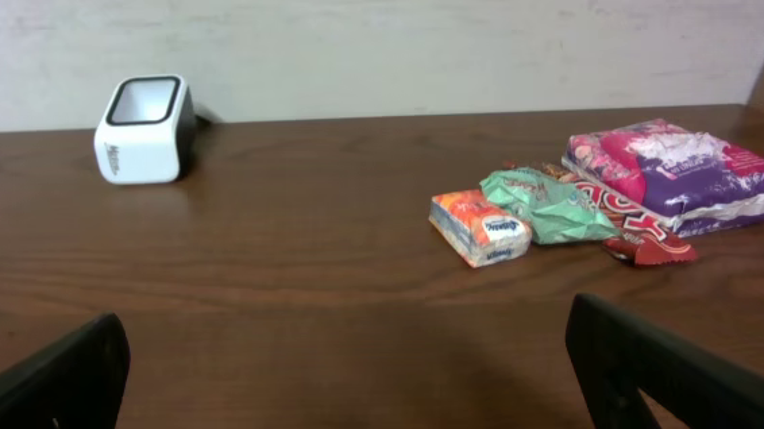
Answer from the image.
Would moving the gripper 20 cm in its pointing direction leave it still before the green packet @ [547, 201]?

yes

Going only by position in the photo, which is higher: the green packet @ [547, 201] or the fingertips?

the green packet @ [547, 201]

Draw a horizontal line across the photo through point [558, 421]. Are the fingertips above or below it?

above

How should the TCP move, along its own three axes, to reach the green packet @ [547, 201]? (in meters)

0.170 to the right, then 0.088 down, then 0.244 forward

